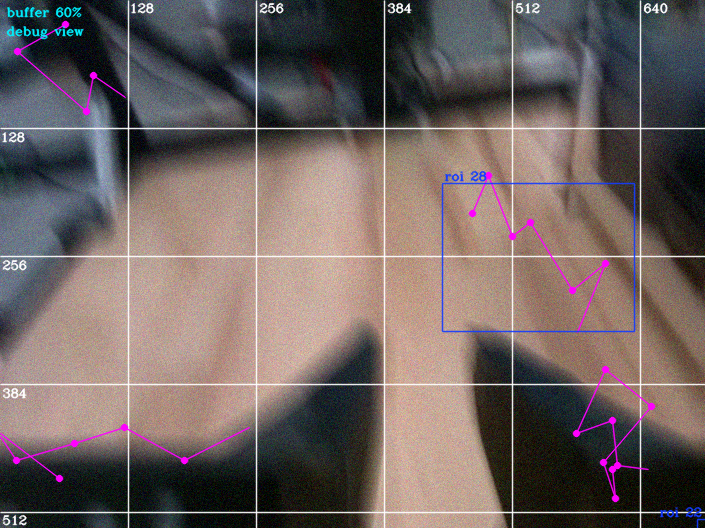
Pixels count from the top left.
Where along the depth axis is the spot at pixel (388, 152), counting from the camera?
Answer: Somewhere near 607 millimetres.
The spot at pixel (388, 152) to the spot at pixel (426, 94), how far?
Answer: roughly 136 millimetres
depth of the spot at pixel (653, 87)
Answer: 283 millimetres.
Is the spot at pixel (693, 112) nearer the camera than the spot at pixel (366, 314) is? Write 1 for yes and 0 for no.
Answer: 1
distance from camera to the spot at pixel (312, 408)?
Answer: 69 millimetres from the camera.
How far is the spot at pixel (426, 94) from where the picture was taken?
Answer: Depth: 677 millimetres.
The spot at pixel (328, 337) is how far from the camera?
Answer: It's 371 millimetres away.
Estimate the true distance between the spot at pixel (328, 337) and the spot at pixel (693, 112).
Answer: My estimate is 285 millimetres.
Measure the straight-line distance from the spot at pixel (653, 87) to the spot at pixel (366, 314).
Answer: Approximately 254 millimetres.
